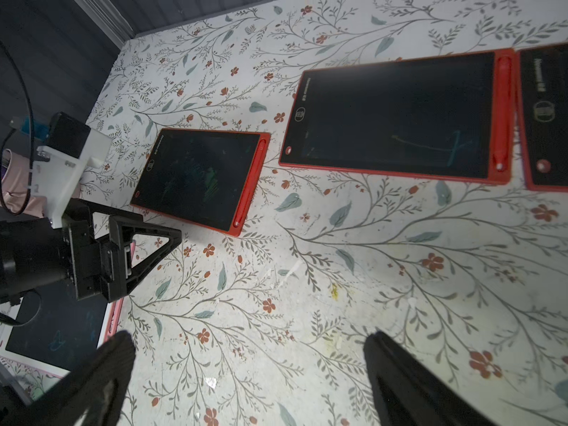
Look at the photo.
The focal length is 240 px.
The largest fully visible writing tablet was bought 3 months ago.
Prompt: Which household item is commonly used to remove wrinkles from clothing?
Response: A clothes iron

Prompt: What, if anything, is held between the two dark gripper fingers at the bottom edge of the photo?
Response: Nothing is visible between those two fingers.

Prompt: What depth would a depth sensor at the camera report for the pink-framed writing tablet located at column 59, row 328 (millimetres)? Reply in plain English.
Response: Measured from the camera, the pink-framed writing tablet located at column 59, row 328 is 337 mm away.

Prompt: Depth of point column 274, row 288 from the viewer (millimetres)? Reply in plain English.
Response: From the lens, point column 274, row 288 is about 270 mm away.

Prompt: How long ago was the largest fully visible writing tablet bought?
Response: 3 months ago

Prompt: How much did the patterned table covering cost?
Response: The photo cannot show that.

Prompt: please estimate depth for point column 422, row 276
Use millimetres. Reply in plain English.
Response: Seen from the camera, point column 422, row 276 lies at a depth of 237 mm.

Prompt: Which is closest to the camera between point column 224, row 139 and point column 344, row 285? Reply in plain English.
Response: Of the two, point column 224, row 139 and point column 344, row 285, the one nearest the camera is point column 344, row 285.

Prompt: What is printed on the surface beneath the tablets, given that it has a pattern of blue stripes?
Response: The surface does not have blue stripes; it has a floral pattern of leaves, stems and small flowers.

